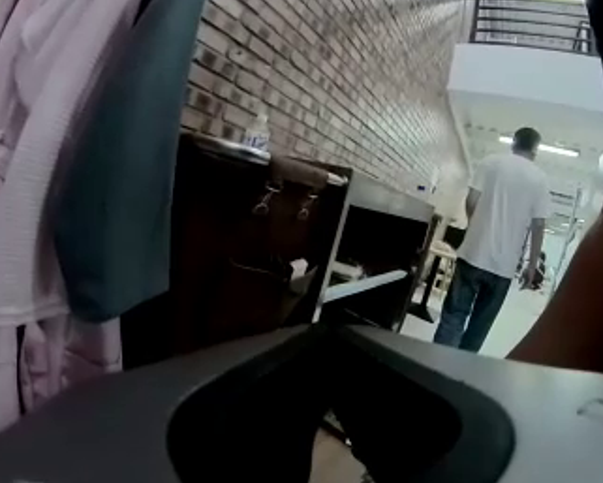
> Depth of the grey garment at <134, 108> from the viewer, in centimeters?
23.6 centimeters
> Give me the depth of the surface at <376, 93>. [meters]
1.470 meters
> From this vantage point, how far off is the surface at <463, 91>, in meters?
2.521 meters
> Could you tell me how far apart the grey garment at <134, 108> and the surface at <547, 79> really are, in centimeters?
348.1 centimeters
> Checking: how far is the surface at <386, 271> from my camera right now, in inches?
42.1 inches
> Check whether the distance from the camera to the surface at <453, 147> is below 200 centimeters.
No
